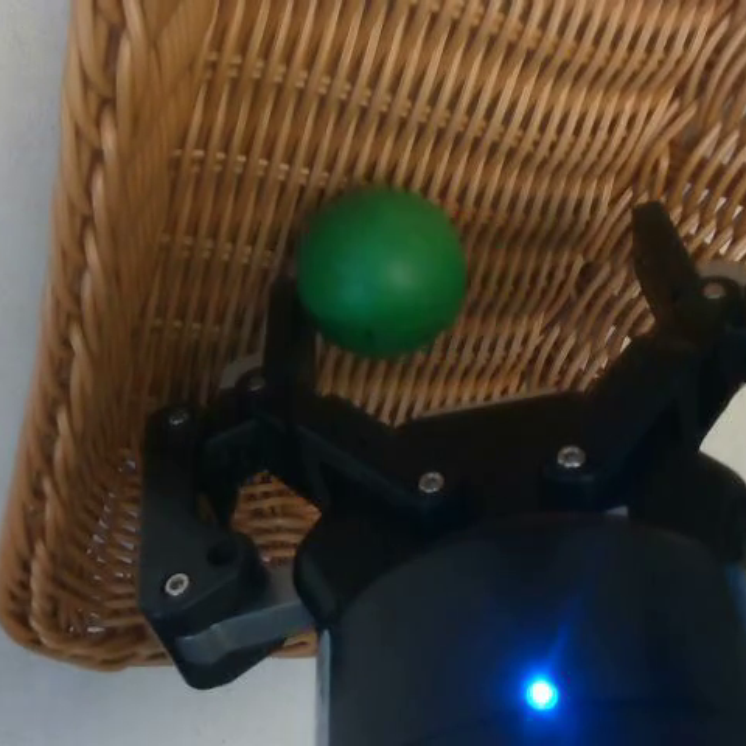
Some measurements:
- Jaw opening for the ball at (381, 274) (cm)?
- 4.4 centimetres or so.
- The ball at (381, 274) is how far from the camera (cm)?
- Maybe 22.5 centimetres.
